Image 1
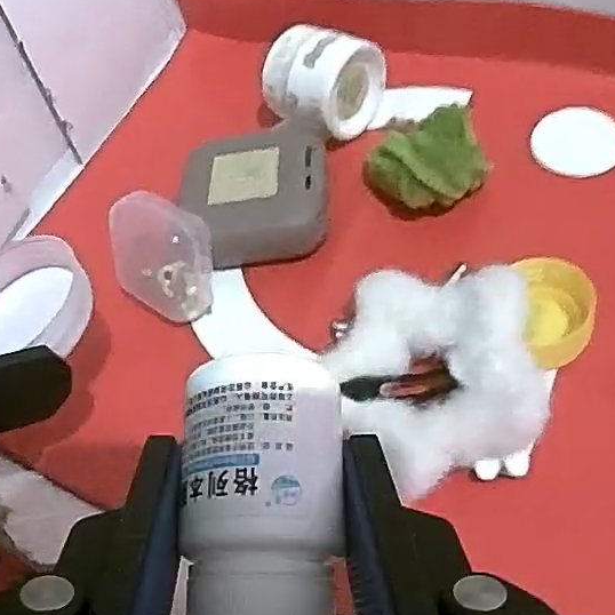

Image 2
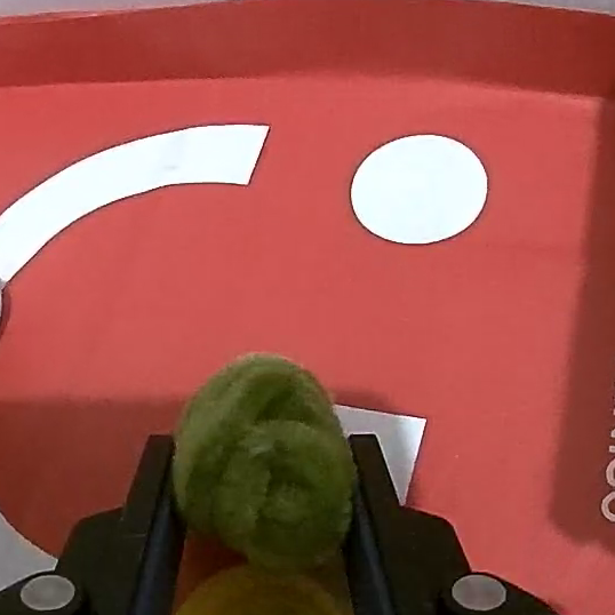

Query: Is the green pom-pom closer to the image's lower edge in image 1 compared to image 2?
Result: no
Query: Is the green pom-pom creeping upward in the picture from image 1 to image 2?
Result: no
